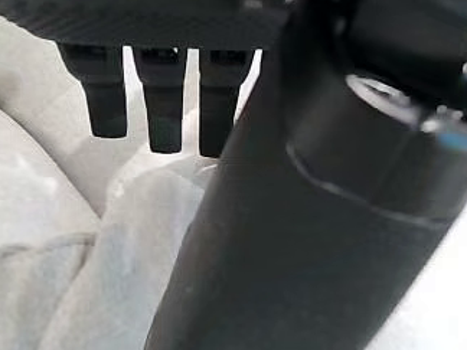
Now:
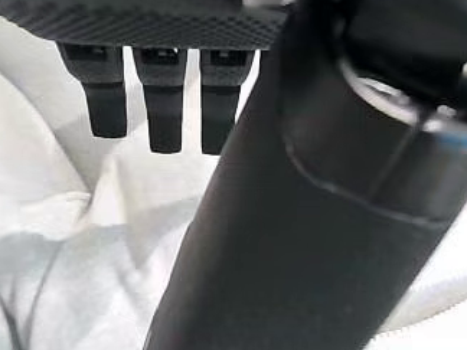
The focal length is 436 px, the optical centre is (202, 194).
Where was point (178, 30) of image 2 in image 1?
on the gripper
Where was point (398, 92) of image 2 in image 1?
on the gripper
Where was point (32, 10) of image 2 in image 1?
on the gripper
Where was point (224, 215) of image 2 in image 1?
on the gripper
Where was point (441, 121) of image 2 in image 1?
on the gripper
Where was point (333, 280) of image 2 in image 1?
on the gripper
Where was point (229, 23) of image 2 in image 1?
on the gripper
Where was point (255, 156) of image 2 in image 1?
on the gripper
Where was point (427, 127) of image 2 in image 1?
on the gripper
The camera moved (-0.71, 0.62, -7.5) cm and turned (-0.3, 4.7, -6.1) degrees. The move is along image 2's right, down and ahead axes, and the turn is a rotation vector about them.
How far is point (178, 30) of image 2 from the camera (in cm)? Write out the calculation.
In image 1: it moves with the camera, so can't triangulate
Depth by eye ~ 7.3 cm
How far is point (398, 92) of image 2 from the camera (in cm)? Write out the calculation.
In image 1: it moves with the camera, so can't triangulate
Depth by eye ~ 5.2 cm
